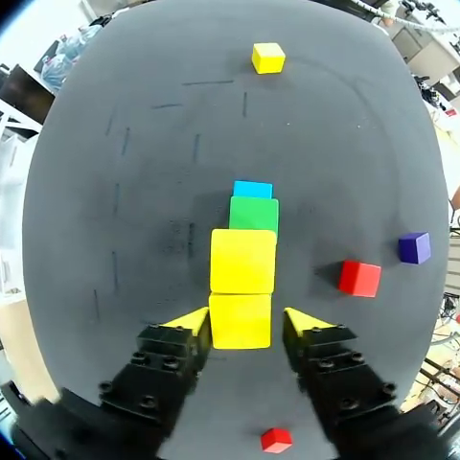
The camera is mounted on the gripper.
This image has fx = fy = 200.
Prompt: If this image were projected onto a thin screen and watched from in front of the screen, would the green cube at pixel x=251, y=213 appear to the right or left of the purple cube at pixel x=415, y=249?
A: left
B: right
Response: A

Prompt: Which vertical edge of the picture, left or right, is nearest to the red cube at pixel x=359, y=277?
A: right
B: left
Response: A

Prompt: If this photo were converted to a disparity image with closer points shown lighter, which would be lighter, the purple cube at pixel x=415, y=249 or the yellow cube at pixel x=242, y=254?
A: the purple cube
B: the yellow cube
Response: B

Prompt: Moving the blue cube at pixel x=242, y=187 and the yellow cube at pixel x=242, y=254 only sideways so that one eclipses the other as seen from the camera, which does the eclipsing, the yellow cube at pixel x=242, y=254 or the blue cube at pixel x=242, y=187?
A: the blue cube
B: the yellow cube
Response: B

